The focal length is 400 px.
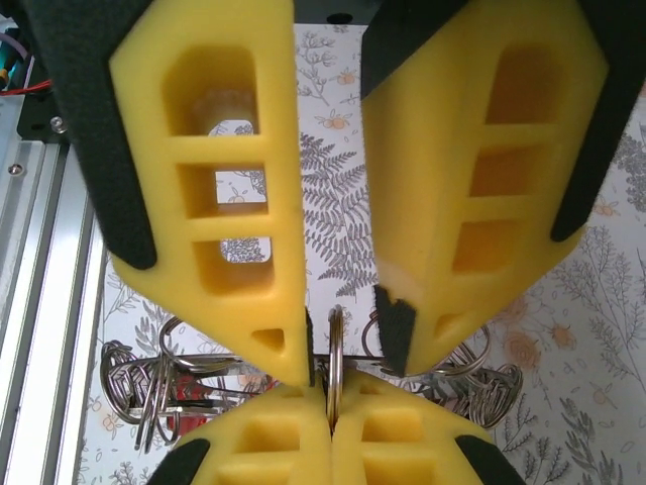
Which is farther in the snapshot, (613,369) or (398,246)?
(613,369)

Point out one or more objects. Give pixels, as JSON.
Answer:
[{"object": "keyring", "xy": [335, 349]}]

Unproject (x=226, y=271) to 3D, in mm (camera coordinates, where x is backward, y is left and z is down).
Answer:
(-63, 16, 5)

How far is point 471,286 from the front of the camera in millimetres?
65

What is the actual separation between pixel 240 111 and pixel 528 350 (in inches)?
12.22

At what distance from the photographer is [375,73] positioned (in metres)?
0.089

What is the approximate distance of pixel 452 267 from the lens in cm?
6.4

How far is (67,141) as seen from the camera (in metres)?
0.338

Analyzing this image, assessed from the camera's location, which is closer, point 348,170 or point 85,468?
point 85,468

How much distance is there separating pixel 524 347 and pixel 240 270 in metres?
0.301

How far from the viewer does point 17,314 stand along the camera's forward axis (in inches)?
11.02

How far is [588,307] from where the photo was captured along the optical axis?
0.321m

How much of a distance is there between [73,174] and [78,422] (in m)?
0.197

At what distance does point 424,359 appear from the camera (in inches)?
2.80

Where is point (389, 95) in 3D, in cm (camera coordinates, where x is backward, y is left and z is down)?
(-8.0, -1.3, -3.0)

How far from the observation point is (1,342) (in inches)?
10.72

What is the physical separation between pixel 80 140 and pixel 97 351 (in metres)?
0.278

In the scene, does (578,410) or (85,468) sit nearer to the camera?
(85,468)
